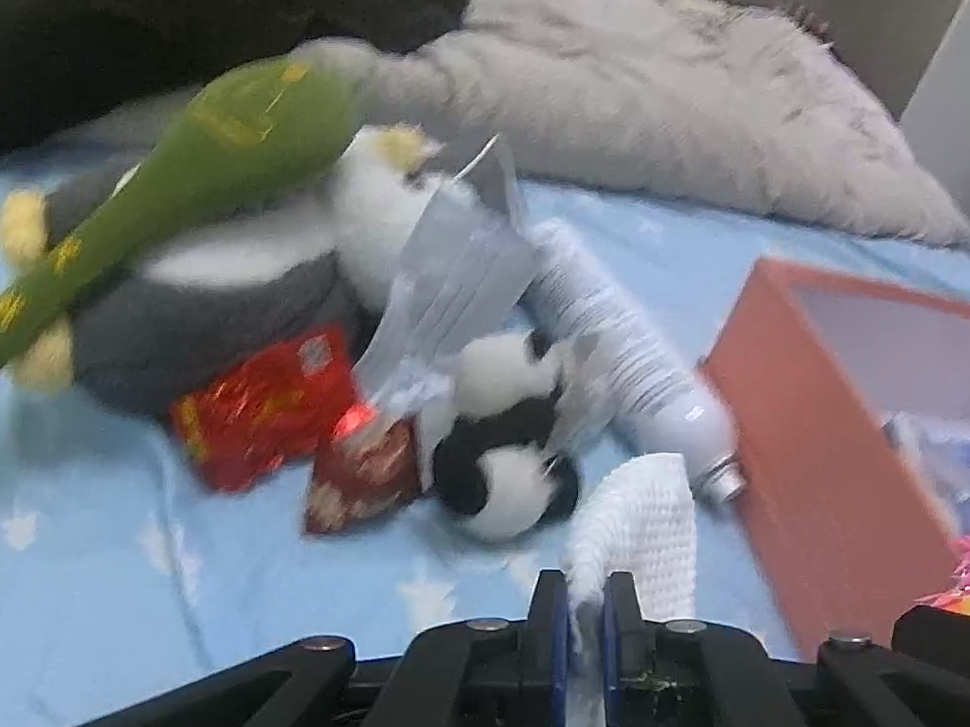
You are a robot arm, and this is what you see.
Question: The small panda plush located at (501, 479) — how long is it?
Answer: Roughly 10.2 centimeters

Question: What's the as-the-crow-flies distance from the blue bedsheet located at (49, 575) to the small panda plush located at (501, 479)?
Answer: Roughly 22.3 centimeters

